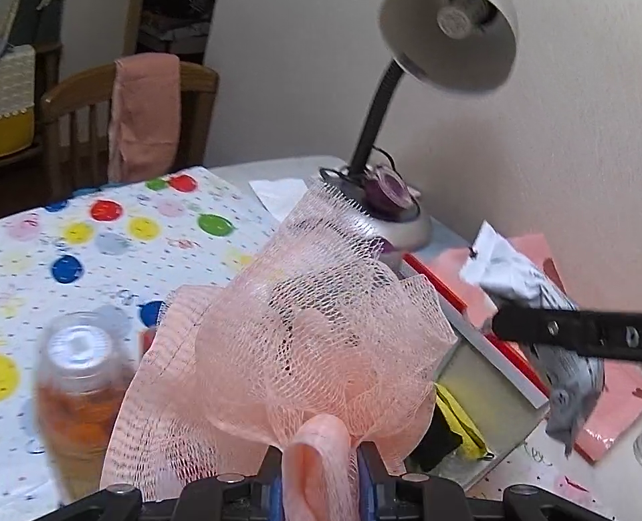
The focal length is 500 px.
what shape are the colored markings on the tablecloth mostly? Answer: They're mostly round dots.
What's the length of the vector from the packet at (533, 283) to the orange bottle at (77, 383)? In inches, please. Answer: approximately 8.7 inches
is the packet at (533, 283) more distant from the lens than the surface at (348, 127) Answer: nope
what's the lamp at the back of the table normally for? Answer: It's for lighting up a desk or work area.
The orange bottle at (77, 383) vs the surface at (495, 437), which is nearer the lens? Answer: the orange bottle at (77, 383)
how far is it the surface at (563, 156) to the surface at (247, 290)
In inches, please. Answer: approximately 27.0 inches
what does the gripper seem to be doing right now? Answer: It seems to be holding up a pink mesh item over the table.
